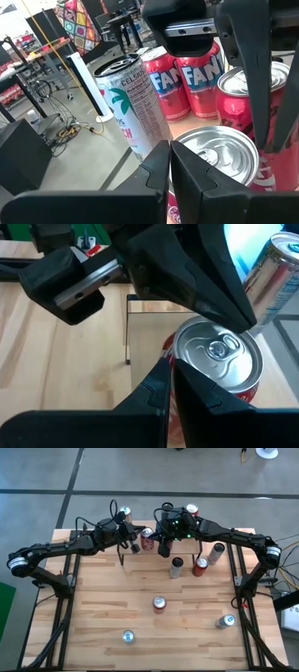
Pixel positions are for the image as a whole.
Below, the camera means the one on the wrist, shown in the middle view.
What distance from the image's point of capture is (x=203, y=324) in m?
0.131

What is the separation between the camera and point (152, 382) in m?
0.075

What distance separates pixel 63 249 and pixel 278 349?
5.886 ft

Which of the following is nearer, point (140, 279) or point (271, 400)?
point (140, 279)

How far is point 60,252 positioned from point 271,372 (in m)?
0.271

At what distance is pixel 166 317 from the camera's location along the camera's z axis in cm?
29.5

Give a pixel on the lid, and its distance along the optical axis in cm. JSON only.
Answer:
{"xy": [217, 351], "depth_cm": 12.2}

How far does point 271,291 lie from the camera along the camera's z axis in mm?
204

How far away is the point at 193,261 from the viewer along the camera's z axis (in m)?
0.116

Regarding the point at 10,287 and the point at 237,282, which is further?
the point at 10,287

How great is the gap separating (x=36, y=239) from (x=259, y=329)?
18.25 inches

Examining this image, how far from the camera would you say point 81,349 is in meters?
0.421

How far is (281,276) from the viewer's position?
0.190 m

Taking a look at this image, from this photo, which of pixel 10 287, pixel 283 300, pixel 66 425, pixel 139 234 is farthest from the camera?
pixel 10 287

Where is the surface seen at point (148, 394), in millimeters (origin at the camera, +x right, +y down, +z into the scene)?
(0, 19, 66)

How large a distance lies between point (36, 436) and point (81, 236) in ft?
2.195

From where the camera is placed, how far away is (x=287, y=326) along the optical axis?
1719 mm

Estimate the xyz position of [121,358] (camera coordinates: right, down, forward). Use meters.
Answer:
(-0.058, 0.047, 0.418)
